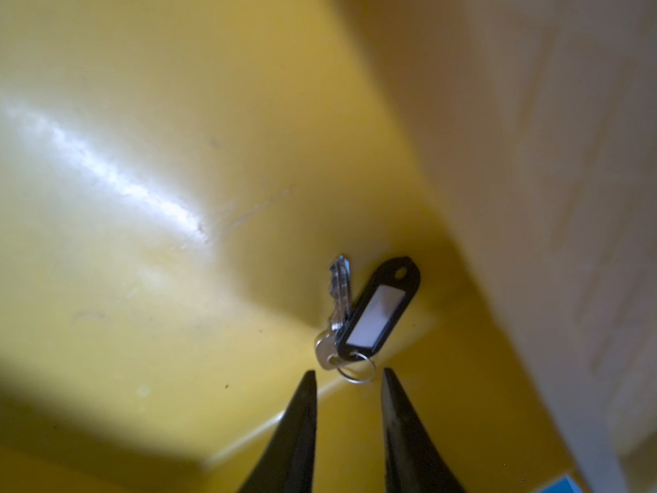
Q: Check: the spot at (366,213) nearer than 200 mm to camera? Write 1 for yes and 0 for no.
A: 1
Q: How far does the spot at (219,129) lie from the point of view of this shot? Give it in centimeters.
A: 7.3 cm
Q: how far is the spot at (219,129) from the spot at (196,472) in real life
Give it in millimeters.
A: 143 mm
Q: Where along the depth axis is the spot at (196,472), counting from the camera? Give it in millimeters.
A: 134 mm
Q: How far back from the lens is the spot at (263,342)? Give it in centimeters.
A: 11.3 cm
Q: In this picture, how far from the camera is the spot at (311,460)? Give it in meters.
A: 0.088 m
